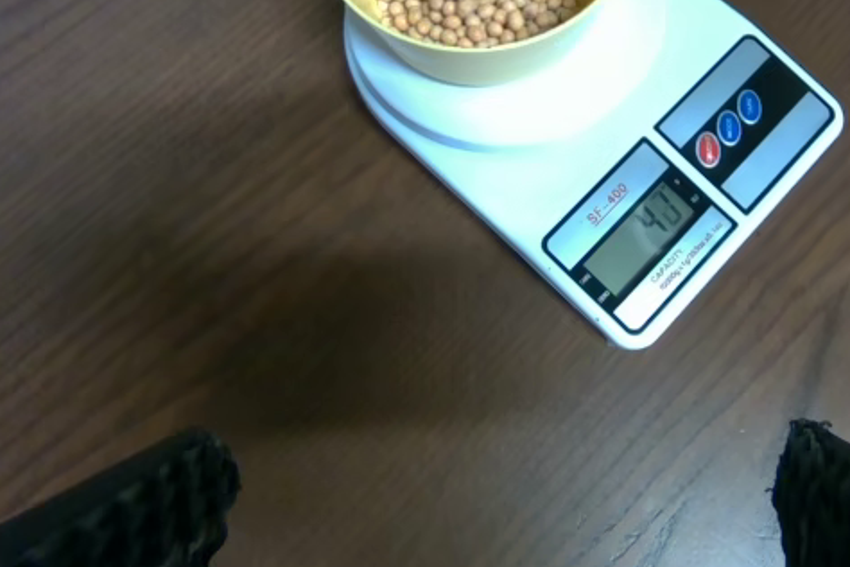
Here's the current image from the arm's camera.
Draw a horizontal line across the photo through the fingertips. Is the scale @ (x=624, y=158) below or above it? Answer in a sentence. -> In the photo, the scale @ (x=624, y=158) is above the fingertips.
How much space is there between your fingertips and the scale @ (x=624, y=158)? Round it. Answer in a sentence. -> The scale @ (x=624, y=158) sits 7 in from the gripper's fingertips.
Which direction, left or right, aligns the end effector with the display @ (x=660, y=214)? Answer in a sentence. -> To grasp the display @ (x=660, y=214), the jaws have to slide right.
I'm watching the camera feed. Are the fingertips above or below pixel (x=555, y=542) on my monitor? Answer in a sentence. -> In the picture, the fingertips are above pixel (x=555, y=542).
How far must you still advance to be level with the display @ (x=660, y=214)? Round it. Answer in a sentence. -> The along-axis distance from the fingertips to the display @ (x=660, y=214) works out to 6 in.
